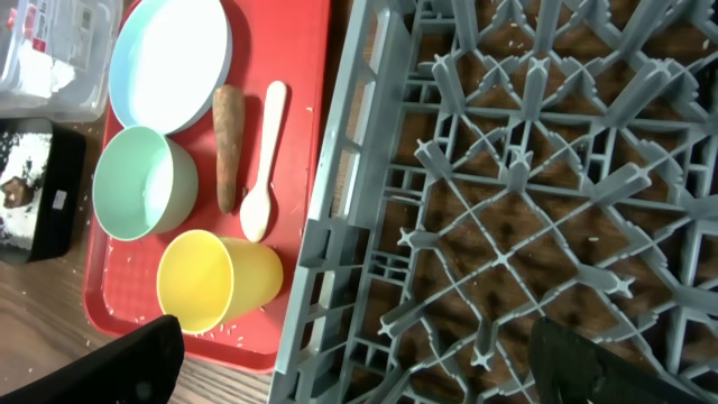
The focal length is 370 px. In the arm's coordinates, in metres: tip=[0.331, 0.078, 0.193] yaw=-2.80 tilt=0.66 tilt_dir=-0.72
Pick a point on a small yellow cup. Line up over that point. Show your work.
Small yellow cup: at (220, 275)
Spot straight below the gripper: (447, 281)
Error right in the picture ≈ -0.195 m
Error up in the picture ≈ -0.001 m
Picture right, in the arm's axes = (cos(yaw), sin(yaw)) = (cos(-2.80), sin(-2.80)) = (-0.942, -0.335)
Picture up, in the arm's axes = (-sin(yaw), cos(yaw)) = (0.335, -0.942)
Move = error right * picture right + error up * picture up = -0.195 * (-0.942, -0.335) + (-0.001) * (0.335, -0.942) = (0.183, 0.066) m
Target = tip + move = (0.331, 0.078) + (0.183, 0.066) = (0.514, 0.144) m
Length of the move = sqrt(0.183^2 + 0.066^2) = 0.195 m
Lined up already (within 0.02 m)? 0.195 >= 0.02, so no
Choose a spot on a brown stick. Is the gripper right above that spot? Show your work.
Brown stick: at (228, 102)
Spot straight below the gripper: (447, 281)
Error right in the picture ≈ -0.199 m
Error up in the picture ≈ 0.163 m
Picture right, in the arm's axes = (cos(yaw), sin(yaw)) = (cos(-2.80), sin(-2.80)) = (-0.942, -0.335)
Picture up, in the arm's axes = (-sin(yaw), cos(yaw)) = (0.335, -0.942)
Move = error right * picture right + error up * picture up = -0.199 * (-0.942, -0.335) + 0.163 * (0.335, -0.942) = (0.242, -0.087) m
Target = tip + move = (0.331, 0.078) + (0.242, -0.087) = (0.573, -0.009) m
Length of the move = sqrt(0.242^2 + (-0.087)^2) = 0.257 m
Lined up (within 0.02 m)? 0.257 >= 0.02, so no
